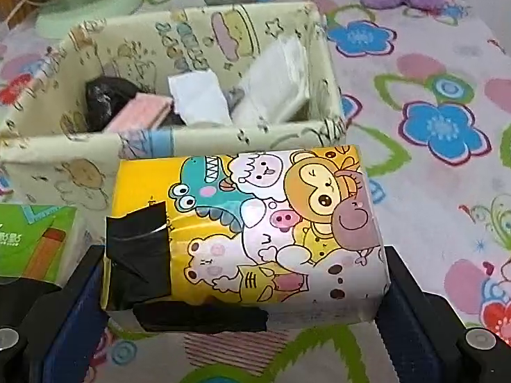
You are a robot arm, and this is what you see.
Input: The box @ column 42, row 144 would end up on which side, left or right, if the picture were turned through 180°? Answer in JSON.
Output: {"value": "right"}
Input: If air were blown at the box @ column 42, row 144 from the outside inward toward the photo's middle, which way would the box @ column 42, row 144 be pushed, left or right? Answer in JSON.
Output: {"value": "right"}
